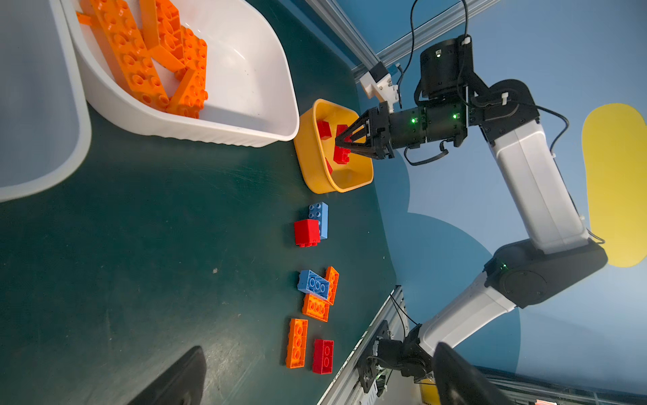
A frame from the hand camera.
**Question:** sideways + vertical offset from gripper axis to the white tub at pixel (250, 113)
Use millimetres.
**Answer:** left by 106mm, up by 62mm

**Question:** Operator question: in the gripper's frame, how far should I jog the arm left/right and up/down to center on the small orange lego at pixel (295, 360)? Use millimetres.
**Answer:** left by 37mm, down by 250mm

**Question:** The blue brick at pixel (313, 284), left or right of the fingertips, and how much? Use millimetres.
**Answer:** left by 10mm

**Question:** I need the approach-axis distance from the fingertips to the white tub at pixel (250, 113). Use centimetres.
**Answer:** 31.2cm

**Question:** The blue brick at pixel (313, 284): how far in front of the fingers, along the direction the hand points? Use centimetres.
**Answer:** 23.1cm

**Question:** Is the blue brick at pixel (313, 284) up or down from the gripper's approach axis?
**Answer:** down

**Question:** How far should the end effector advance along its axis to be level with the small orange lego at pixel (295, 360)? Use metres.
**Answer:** 0.151m

